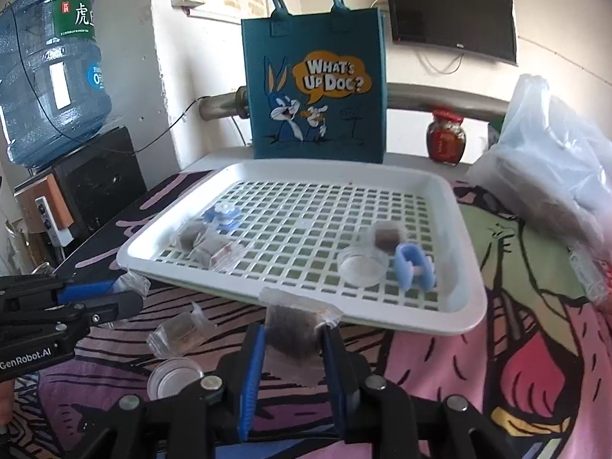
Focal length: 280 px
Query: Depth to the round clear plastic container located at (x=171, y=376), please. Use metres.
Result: Depth: 0.162 m.
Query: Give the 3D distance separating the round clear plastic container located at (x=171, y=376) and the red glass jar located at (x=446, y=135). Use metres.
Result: My estimate is 0.545 m.
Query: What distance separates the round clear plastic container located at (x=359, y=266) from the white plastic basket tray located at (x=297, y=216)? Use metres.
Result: Roughly 0.105 m.
